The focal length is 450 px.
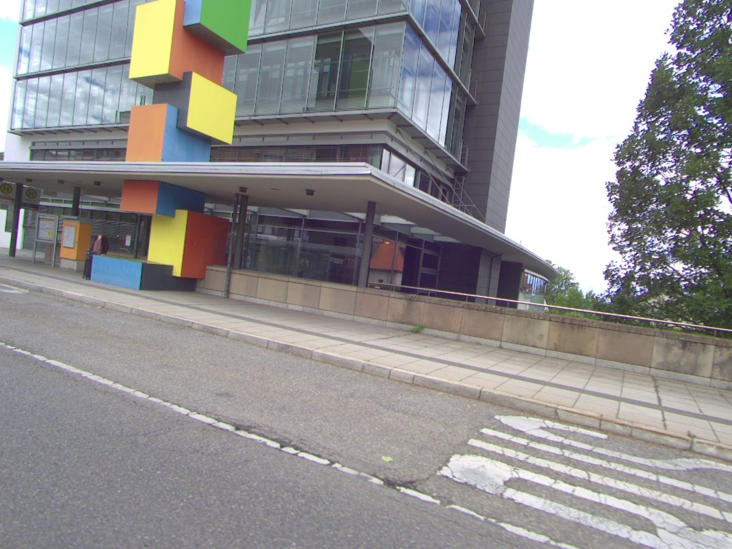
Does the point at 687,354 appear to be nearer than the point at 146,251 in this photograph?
Yes

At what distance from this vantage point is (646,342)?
8.64 m

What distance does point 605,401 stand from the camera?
6.06m

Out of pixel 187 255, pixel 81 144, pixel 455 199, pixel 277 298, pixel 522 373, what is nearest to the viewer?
pixel 522 373

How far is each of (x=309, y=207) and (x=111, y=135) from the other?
620 inches

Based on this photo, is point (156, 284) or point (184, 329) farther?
point (156, 284)

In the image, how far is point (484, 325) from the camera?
10.3 metres

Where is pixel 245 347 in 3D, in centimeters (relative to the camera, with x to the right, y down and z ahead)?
(-205, 121, 788)

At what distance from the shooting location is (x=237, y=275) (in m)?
14.5

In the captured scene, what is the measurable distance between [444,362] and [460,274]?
14.9 metres

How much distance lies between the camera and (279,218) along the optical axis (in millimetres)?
21276

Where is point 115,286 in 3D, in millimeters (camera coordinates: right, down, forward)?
(-7444, 364, 13982)

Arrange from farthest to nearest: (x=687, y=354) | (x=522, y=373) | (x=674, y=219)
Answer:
1. (x=674, y=219)
2. (x=687, y=354)
3. (x=522, y=373)

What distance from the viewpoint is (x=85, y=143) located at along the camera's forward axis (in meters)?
26.5

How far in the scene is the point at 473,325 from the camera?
1048 cm

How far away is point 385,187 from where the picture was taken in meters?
9.99

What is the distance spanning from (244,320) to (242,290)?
4.58 meters

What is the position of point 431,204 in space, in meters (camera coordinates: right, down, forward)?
(1.73, -1.76, 11.82)

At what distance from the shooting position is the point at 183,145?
48.1ft

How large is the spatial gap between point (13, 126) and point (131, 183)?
21.9m

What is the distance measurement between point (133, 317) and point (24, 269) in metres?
9.29

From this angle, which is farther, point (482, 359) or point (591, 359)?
point (591, 359)

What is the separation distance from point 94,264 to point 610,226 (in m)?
17.4
